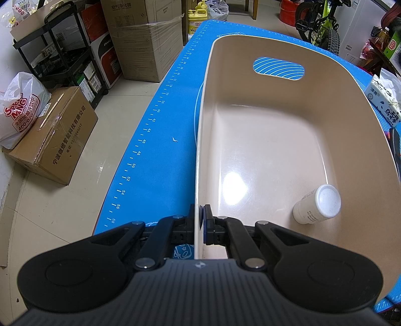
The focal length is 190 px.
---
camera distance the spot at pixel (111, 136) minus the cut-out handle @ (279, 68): 45.8 cm.
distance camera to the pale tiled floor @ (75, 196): 66.9 cm.
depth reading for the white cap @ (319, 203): 15.8 cm.
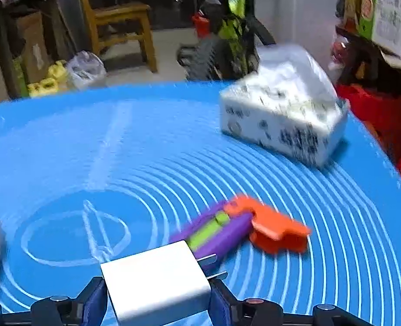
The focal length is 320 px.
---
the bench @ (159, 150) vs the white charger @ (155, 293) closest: The white charger.
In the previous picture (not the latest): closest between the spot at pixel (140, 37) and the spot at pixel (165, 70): The spot at pixel (140, 37).
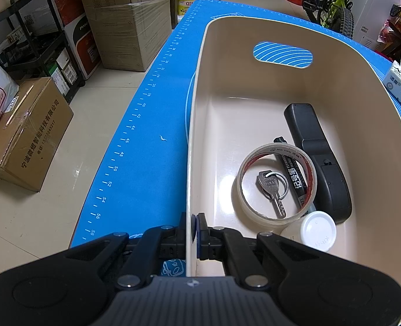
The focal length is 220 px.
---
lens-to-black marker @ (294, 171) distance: 23.3 cm.
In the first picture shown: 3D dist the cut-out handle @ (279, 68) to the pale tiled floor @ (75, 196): 86.5 cm.
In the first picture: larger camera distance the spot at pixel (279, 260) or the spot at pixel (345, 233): The spot at pixel (345, 233).
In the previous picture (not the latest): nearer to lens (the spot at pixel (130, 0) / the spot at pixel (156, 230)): The spot at pixel (156, 230).
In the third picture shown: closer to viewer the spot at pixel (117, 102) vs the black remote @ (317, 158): The black remote @ (317, 158).
